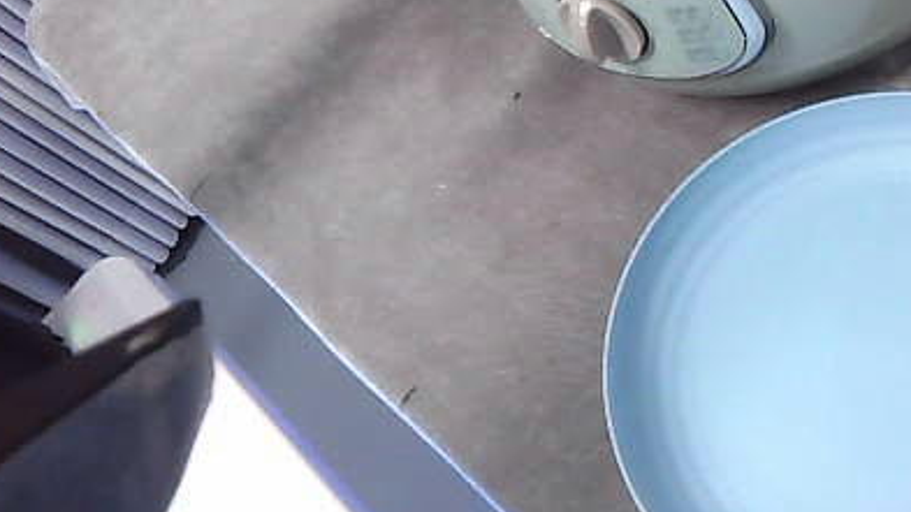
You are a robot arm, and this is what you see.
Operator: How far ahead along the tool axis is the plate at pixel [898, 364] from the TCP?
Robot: 20.3 centimeters along the approach axis.
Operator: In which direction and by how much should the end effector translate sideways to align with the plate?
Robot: Approximately 11.5 centimeters to the right.
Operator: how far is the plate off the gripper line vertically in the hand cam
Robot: I'd say 14.3 centimeters down.
